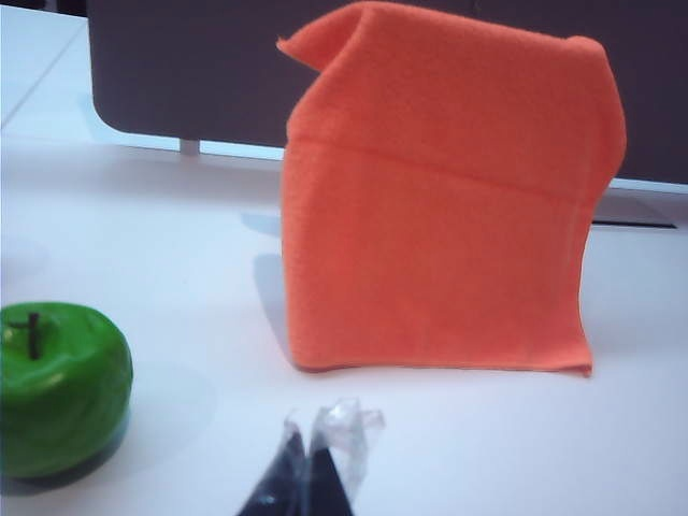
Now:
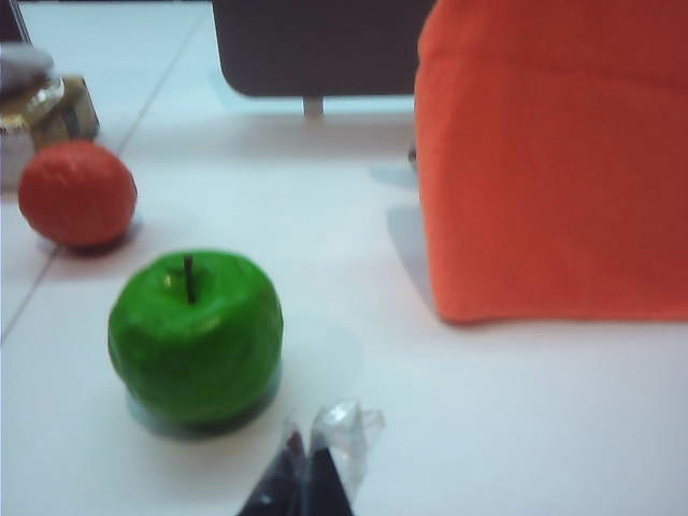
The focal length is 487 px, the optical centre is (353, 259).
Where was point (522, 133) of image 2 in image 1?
[371, 208]
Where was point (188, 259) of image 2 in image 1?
[33, 315]
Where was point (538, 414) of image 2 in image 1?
[369, 457]
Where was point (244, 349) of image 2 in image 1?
[87, 404]
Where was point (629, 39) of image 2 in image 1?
[457, 139]
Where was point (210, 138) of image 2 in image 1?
[74, 166]
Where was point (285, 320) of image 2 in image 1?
[135, 371]
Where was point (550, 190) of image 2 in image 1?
[393, 257]
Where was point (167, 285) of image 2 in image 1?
[7, 338]
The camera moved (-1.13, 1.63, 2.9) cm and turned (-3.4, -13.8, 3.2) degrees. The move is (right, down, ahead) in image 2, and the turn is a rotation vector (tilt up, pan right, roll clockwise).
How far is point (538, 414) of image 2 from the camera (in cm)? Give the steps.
Match in image 1: (369, 457)
Lens distortion: small
With the camera's turn undone = (369, 457) rotated by (3.4, 13.8, -3.2) degrees = (499, 427)
Parallax in x = 499 - 538 = -39 px
Pixels from centre = 499 - 353 = 146 px
Depth = (focal length × move right - pixels from centre × move ahead) / parallax = (487 × (-1.13) - 146 × 2.9) / (-39) = (-550.31 - 423.4) / (-39) = -973.71 / (-39) = 25.0 cm
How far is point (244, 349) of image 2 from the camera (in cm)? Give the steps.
Match in image 1: (87, 404)
Lens distortion: small
With the camera's turn undone = (87, 404) rotated by (3.4, 13.8, -3.2) degrees = (233, 371)
Parallax in y = 371 - 349 = 22 px
Pixels from centre = 371 - 259 = 112 px
Depth = (focal length × move down - pixels from centre × move ahead) / parallax = (487 × 1.63 - 112 × 2.9) / 22 = (793.81 - 324.8) / 22 = 469.01 / 22 = 21.3 cm
